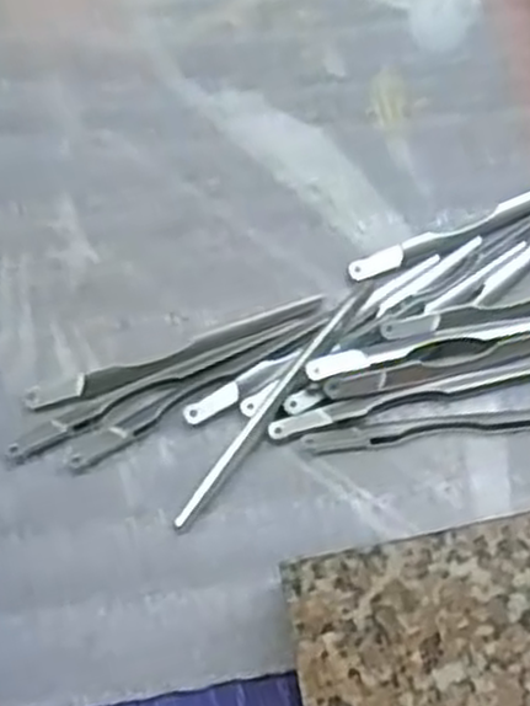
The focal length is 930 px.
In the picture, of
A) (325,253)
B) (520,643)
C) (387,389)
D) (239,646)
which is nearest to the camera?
(520,643)

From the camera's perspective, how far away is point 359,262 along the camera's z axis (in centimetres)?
32.7

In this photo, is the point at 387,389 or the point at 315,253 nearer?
the point at 387,389

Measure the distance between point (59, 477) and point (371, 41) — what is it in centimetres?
20.9

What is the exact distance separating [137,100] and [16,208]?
0.205 ft

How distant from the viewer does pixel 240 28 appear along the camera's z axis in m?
0.380

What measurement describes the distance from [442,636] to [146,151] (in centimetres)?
21.0

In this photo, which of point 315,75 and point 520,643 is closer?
point 520,643

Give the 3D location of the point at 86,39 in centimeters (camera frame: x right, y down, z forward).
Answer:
(-6.8, -11.9, 37.4)

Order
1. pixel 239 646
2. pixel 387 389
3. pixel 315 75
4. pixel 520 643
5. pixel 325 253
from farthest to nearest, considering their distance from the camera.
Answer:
pixel 315 75
pixel 325 253
pixel 387 389
pixel 239 646
pixel 520 643

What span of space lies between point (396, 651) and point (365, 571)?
0.023 m

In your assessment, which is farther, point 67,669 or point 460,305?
point 460,305

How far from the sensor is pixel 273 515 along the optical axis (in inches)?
11.39

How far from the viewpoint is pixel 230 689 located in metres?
0.268

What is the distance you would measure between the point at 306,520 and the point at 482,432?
64 mm

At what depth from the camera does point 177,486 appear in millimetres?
297

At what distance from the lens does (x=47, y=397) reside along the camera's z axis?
1.027 feet

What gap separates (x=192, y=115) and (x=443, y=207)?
4.02 inches

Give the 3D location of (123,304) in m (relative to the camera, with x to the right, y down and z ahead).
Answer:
(-0.049, -0.017, 0.332)

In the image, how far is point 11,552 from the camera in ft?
0.959

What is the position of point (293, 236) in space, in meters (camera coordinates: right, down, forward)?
(0.011, -0.042, 0.340)

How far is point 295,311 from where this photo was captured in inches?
12.71

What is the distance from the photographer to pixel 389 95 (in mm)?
363
